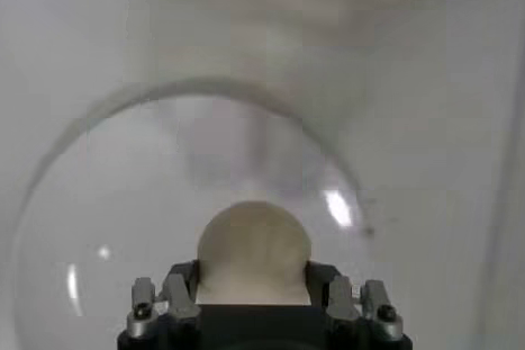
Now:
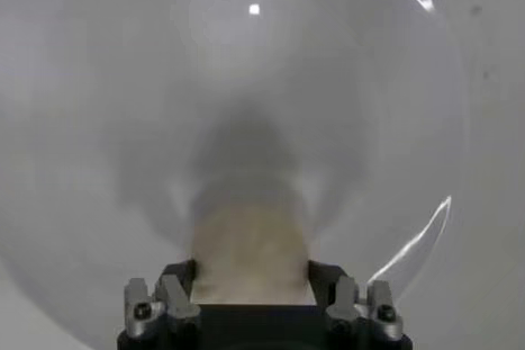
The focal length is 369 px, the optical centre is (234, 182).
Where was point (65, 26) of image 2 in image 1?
[92, 187]
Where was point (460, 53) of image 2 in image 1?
[348, 258]
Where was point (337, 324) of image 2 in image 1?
on the gripper
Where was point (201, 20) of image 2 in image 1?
[184, 201]
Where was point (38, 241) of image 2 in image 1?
[32, 322]
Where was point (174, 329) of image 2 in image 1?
on the gripper
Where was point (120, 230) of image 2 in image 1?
[90, 326]
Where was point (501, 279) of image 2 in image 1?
out of view
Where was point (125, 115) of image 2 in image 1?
[115, 251]
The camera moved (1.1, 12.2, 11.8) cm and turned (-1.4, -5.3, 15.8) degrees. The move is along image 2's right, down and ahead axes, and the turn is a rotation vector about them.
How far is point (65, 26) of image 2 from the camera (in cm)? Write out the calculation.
In image 1: (92, 187)
Lens distortion: small
Without the rotation = (92, 187) rotated by (1.4, 5.3, -15.8) degrees = (135, 211)
Disparity in y = 211 - 26 = 185 px
Pixels from centre = 211 - 182 = 29 px
Depth = (focal length * move down - pixels from centre * move ahead) / disparity = (369 * 12.2 - 29 * 11.8) / 185 = (4501.8 - 342.2) / 185 = 4159.6 / 185 = 22.5 cm
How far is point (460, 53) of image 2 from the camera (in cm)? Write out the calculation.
In image 1: (348, 258)
Lens distortion: small
Without the rotation = (348, 258) rotated by (1.4, 5.3, -15.8) degrees = (402, 212)
Disparity in y = 212 - 53 = 159 px
Pixels from centre = 212 - 182 = 30 px
Depth = (focal length * move down - pixels from centre * move ahead) / disparity = (369 * 12.2 - 30 * 11.8) / 159 = (4501.8 - 354) / 159 = 4147.8 / 159 = 26.1 cm
